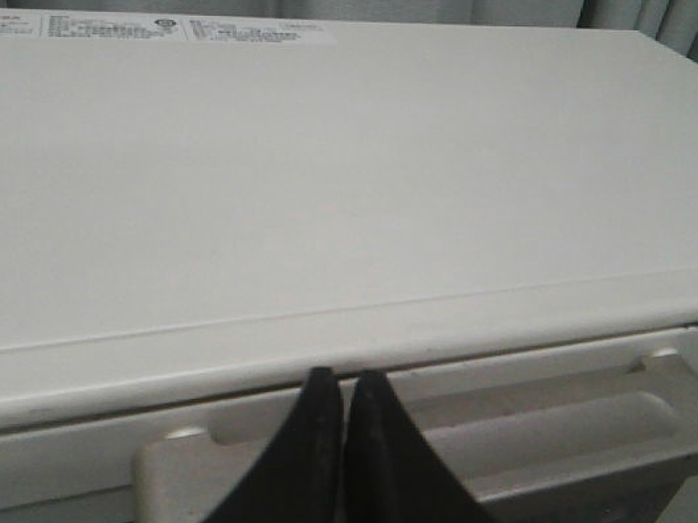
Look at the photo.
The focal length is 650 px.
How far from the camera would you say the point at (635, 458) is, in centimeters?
The depth is 14.2 centimeters.

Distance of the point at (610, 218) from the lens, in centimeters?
Looks like 19.6 centimeters.

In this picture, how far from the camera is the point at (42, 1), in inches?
It's roughly 14.2 inches from the lens.

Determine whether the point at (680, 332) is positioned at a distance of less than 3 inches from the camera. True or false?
False.

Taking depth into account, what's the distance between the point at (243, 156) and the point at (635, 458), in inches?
I'd say 5.1 inches.

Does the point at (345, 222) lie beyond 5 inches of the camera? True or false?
True.

